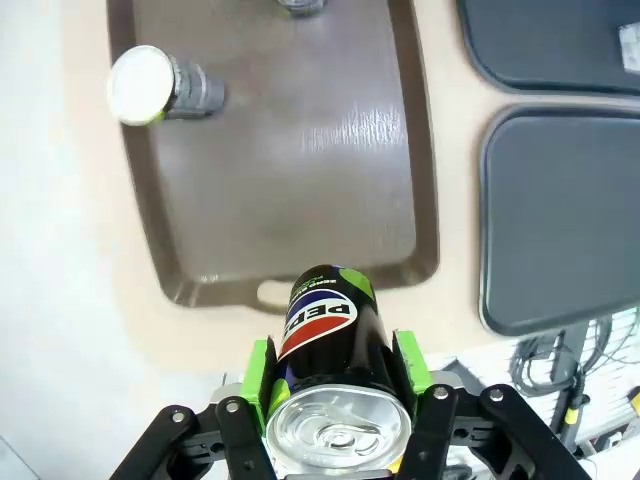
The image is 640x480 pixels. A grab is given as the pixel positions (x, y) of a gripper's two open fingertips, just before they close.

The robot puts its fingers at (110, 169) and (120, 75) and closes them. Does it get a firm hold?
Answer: No

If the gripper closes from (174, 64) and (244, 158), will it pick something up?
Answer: No

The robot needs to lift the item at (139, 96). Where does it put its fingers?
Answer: [[151, 136], [169, 38]]

